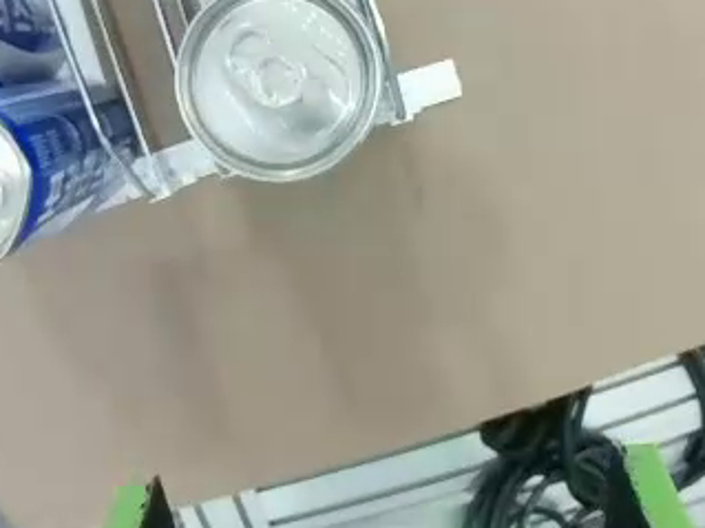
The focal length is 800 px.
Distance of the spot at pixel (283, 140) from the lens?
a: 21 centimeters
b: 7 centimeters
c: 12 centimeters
a
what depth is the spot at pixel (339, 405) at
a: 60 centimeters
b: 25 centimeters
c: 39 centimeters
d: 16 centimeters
c
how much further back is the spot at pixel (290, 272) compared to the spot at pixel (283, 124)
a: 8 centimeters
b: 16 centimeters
b
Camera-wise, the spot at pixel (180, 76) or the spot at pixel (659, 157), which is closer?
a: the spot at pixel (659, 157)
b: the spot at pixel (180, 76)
b
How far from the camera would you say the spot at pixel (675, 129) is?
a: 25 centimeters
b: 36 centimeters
b
